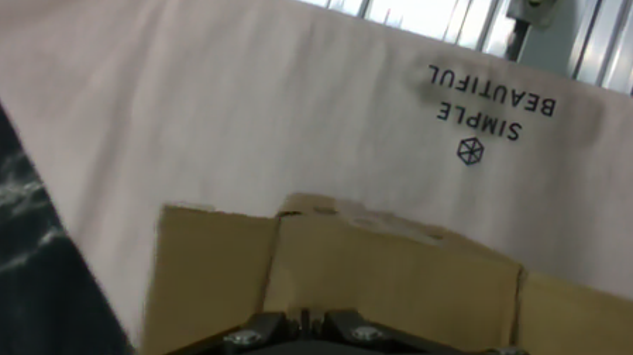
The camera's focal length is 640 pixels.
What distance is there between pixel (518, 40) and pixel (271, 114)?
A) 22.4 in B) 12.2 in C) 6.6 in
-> C)
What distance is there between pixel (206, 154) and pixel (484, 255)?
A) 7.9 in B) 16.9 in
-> A)
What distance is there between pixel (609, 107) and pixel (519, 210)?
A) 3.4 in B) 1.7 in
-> A)
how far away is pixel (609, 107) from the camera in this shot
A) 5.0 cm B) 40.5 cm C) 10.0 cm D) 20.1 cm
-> B)
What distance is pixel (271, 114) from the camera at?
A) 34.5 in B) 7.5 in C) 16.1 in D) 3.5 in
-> C)
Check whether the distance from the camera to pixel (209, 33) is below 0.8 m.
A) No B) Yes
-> B)
